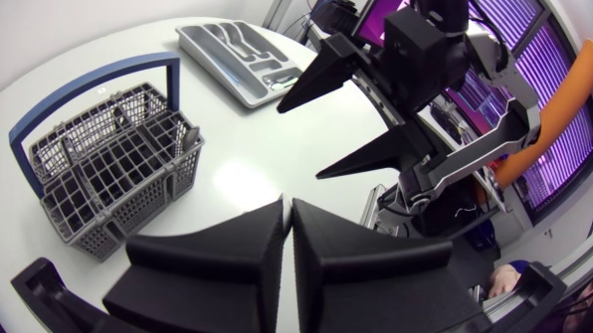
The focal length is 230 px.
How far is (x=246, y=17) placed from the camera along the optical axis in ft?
3.316

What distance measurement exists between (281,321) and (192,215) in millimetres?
215

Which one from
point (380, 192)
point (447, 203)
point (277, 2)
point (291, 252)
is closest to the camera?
point (291, 252)

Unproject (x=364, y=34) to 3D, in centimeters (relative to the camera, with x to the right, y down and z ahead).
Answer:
(39.1, -73.1, 106.5)

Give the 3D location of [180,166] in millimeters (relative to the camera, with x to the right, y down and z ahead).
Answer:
(-144, 2, 254)

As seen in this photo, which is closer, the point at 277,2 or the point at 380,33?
the point at 277,2

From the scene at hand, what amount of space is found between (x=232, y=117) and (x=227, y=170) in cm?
13.9

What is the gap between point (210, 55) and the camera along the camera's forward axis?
0.561 metres

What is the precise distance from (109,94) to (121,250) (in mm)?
332

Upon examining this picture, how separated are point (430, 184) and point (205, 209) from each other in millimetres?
397

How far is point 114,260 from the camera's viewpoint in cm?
21.9

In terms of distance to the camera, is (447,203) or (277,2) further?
(447,203)

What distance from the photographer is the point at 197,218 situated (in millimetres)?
322

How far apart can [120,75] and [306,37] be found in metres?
1.483

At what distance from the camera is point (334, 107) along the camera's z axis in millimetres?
695

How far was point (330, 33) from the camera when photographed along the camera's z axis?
121.3cm

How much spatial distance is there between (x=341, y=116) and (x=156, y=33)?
2.168 feet

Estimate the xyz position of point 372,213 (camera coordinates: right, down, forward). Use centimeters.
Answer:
(15.9, 10.0, 44.8)

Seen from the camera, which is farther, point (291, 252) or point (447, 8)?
point (291, 252)

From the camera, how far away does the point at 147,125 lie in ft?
0.777

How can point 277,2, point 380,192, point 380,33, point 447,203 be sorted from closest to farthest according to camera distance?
point 380,192 → point 277,2 → point 380,33 → point 447,203

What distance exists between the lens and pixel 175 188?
11.17 inches

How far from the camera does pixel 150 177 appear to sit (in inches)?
8.10
